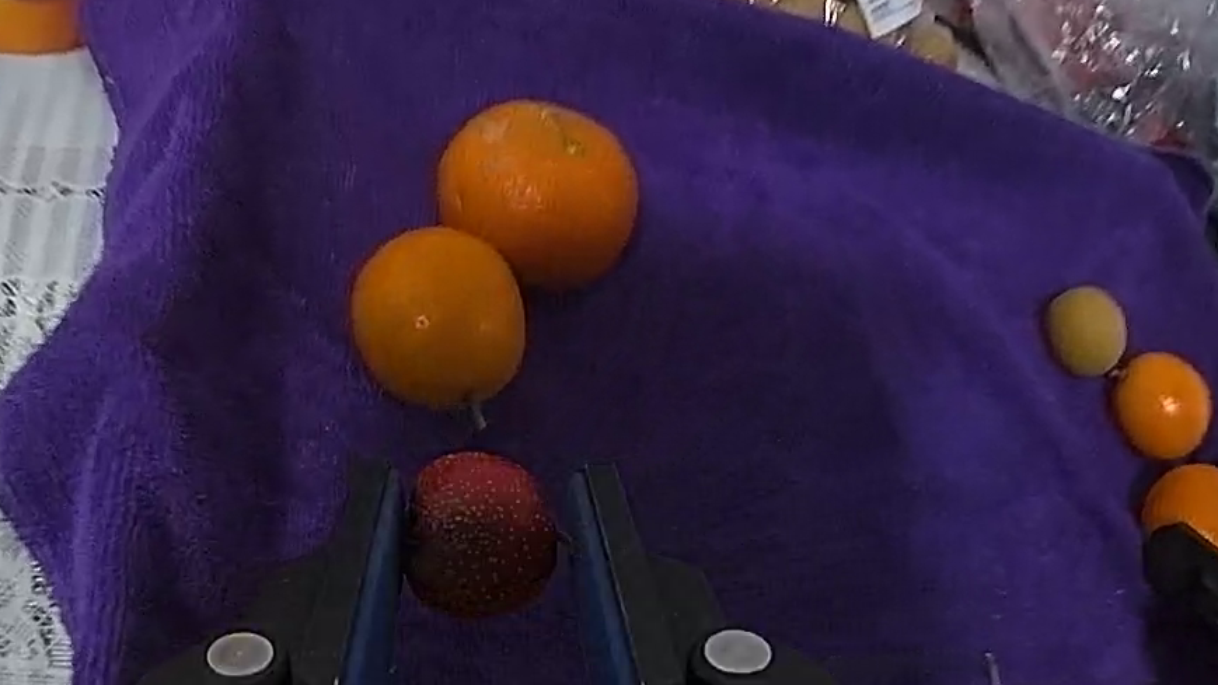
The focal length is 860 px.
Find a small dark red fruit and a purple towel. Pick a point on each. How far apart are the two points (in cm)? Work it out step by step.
Small dark red fruit: pixel (478, 540), depth ≈ 10.8 cm
Purple towel: pixel (820, 388), depth ≈ 19.1 cm
Offset across the image ≈ 8.1 cm
Depth offset = 19.1 - 10.8 = 8.3 cm
Straight-line distance = sqrt(offset across the image^2 + depth offset^2) = sqrt(8.1^2 + 8.3^2) = 11.6 cm
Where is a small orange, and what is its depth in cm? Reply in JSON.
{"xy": [1164, 408], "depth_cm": 19.6}
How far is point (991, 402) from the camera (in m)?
0.202
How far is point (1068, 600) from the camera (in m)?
0.175
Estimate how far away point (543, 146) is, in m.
0.169
